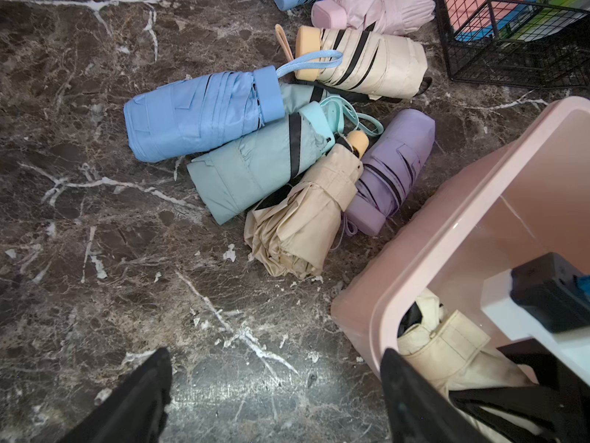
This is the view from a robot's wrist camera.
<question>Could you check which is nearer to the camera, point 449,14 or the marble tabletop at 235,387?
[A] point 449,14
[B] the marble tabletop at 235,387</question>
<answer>[B] the marble tabletop at 235,387</answer>
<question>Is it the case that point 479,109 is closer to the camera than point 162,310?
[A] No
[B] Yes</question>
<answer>[A] No</answer>
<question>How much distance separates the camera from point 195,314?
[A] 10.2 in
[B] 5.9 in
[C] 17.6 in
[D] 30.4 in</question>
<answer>[A] 10.2 in</answer>
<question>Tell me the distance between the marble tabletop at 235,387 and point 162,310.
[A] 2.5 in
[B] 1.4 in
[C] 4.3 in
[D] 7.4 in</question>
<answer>[C] 4.3 in</answer>
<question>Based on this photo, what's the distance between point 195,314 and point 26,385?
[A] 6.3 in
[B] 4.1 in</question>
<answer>[A] 6.3 in</answer>
